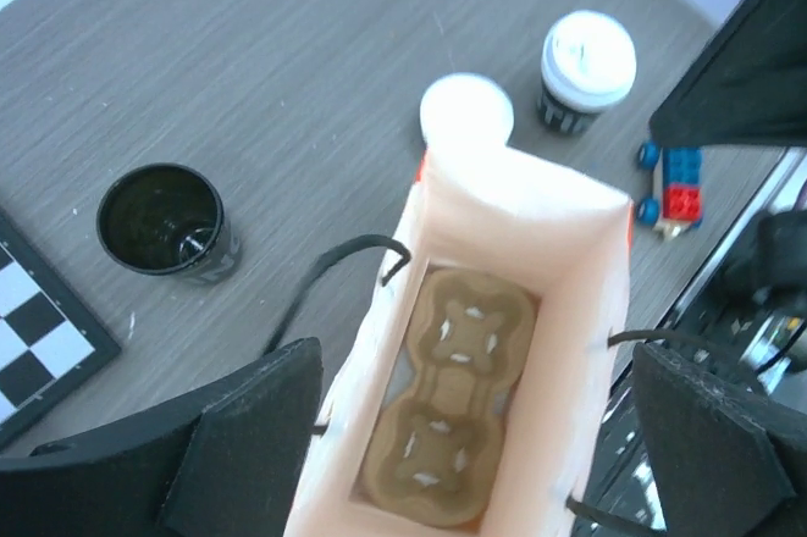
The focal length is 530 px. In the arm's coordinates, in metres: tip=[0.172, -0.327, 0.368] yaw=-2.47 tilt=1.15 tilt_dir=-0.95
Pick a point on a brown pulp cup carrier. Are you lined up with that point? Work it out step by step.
Brown pulp cup carrier: pixel (436, 442)
Going straight down, the gripper lands at: (432, 410)
Error right in the picture ≈ 0.004 m
Error up in the picture ≈ -0.026 m
Picture right, in the arm's axes = (cos(yaw), sin(yaw)) = (cos(-2.47), sin(-2.47)) = (-0.783, -0.622)
Picture up, in the arm's axes = (-sin(yaw), cos(yaw)) = (0.622, -0.783)
Move = error right × picture right + error up × picture up = 0.004 × (-0.783, -0.622) + (-0.026) × (0.622, -0.783) = (-0.019, 0.018) m
New position = tip + move = (0.172, -0.327) + (-0.019, 0.018) = (0.153, -0.309) m
Distance to move = √((-0.019)² + 0.018²) = 0.026 m
Lined up (within 0.02 m)? 0.026 ≥ 0.02, so no
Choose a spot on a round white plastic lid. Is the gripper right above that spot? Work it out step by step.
Round white plastic lid: pixel (464, 104)
Going straight down, the gripper lands at: (432, 410)
Error right in the picture ≈ 0.022 m
Error up in the picture ≈ 0.301 m
Picture right, in the arm's axes = (cos(yaw), sin(yaw)) = (cos(-2.47), sin(-2.47)) = (-0.783, -0.622)
Picture up, in the arm's axes = (-sin(yaw), cos(yaw)) = (0.622, -0.783)
Move = error right × picture right + error up × picture up = 0.022 × (-0.783, -0.622) + 0.301 × (0.622, -0.783) = (0.170, -0.249) m
New position = tip + move = (0.172, -0.327) + (0.170, -0.249) = (0.342, -0.576) m
Distance to move = √(0.170² + (-0.249)²) = 0.301 m
Lined up (within 0.02 m)? 0.301 ≥ 0.02, so no
